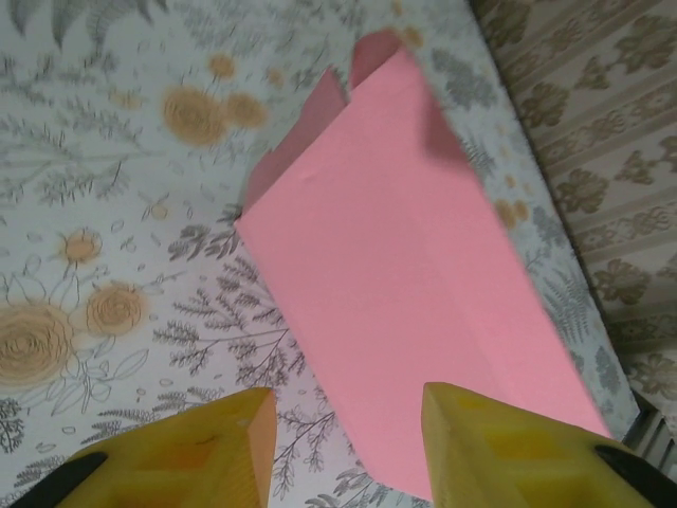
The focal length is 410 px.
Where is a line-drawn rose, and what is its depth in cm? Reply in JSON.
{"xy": [36, 332], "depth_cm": 20.1}
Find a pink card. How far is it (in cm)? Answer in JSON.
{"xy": [379, 246], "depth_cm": 17.1}
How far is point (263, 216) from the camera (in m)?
0.232
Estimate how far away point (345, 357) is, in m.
0.235
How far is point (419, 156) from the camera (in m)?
0.138
